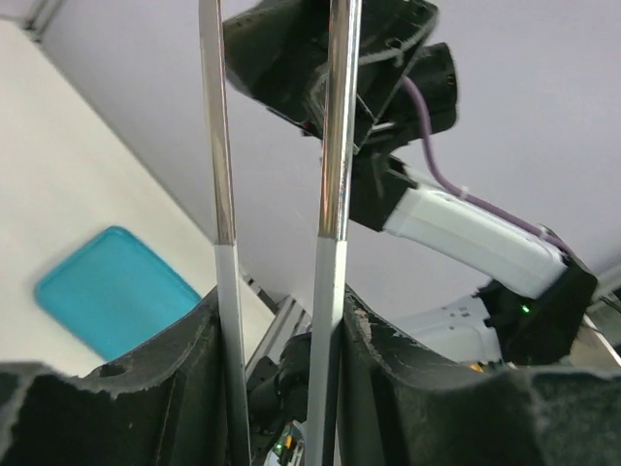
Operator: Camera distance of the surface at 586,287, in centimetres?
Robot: Approximately 41.7 cm
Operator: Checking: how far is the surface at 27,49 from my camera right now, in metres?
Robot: Approximately 0.691 m
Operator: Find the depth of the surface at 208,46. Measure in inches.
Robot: Approximately 3.8 in
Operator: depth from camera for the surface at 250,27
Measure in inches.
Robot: Approximately 8.7 in
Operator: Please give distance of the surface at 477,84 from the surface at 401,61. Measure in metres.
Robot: Approximately 0.485 m
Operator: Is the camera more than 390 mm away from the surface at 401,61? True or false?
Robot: False
